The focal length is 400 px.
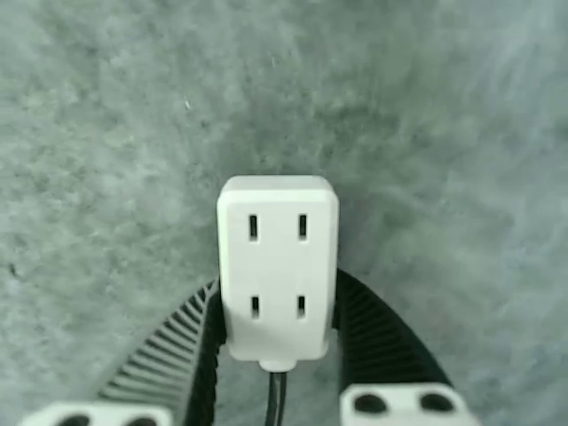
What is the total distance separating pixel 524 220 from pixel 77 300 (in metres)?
0.145

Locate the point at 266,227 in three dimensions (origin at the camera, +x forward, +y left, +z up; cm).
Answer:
(9.7, 0.4, -0.3)

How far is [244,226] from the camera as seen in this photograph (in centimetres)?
9.7

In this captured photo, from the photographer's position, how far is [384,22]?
113 mm

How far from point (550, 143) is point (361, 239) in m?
0.066

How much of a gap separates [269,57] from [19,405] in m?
0.137

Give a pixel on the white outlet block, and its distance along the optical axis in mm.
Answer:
(277, 257), 99 mm

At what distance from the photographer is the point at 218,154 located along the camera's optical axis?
11.8cm

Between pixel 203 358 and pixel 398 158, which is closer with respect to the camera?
pixel 203 358

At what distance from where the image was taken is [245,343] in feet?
0.349

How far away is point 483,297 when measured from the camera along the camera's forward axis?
0.138 meters

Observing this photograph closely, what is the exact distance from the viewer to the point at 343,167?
0.401 feet

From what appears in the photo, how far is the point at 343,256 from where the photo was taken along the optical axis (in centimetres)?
13.0

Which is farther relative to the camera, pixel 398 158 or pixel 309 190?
pixel 398 158

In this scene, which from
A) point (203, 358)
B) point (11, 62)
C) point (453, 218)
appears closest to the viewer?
point (203, 358)

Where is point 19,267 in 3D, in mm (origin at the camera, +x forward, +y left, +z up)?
(121, 79, -16)

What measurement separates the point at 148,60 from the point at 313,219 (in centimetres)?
6.3

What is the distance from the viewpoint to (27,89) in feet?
0.359
